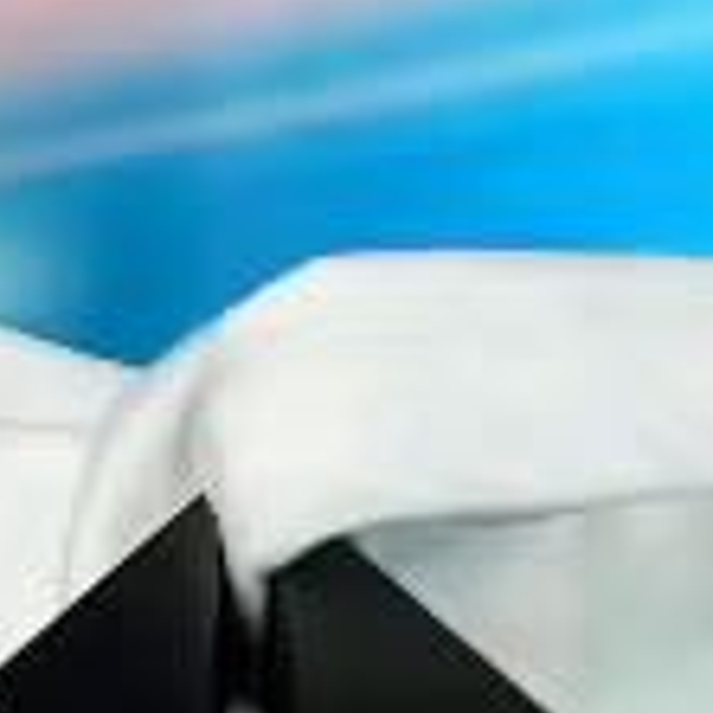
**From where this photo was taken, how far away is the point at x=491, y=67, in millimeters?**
around 364 millimeters

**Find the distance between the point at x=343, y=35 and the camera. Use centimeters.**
around 38.9 centimeters

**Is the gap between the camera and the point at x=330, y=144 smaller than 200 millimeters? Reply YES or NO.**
NO

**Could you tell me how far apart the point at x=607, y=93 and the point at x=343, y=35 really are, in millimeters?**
around 78 millimeters

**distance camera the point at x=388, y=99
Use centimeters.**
around 37.6 centimeters

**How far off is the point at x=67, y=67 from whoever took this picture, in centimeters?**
around 43.9 centimeters

